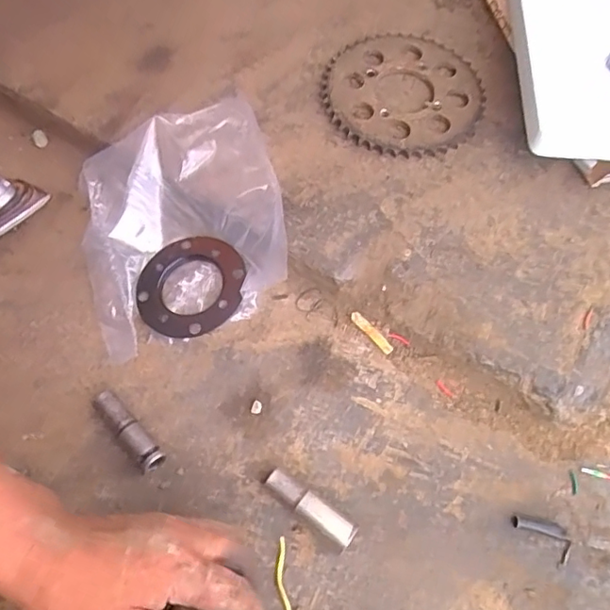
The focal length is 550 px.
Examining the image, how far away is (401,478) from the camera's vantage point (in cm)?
44.3

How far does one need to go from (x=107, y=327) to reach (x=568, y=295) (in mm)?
414

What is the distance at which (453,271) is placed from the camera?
0.489m

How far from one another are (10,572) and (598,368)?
1.458ft

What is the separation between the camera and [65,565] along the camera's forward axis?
0.312m

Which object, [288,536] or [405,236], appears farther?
[405,236]

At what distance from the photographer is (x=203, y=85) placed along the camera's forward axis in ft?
1.942

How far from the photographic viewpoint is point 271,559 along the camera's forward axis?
41.7 centimetres

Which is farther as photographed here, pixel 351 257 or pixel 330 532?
pixel 351 257

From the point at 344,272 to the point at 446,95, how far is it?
241mm

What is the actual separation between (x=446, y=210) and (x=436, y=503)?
0.263 m

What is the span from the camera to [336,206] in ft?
1.685

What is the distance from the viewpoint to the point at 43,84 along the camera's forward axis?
0.587 meters

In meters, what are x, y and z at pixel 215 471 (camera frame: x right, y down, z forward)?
(-0.073, 0.135, 0.446)

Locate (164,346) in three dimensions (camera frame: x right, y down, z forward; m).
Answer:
(-0.126, 0.037, 0.493)

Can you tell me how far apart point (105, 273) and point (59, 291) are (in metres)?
0.048

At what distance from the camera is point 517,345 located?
460mm

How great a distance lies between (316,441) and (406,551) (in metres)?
0.108

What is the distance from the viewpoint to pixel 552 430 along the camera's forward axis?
456 millimetres

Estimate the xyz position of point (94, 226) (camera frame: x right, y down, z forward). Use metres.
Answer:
(-0.202, -0.075, 0.529)

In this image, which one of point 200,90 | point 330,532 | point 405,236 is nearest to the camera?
point 330,532

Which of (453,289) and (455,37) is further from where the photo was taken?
(455,37)

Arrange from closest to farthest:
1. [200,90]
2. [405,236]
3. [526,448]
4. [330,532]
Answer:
1. [330,532]
2. [526,448]
3. [405,236]
4. [200,90]
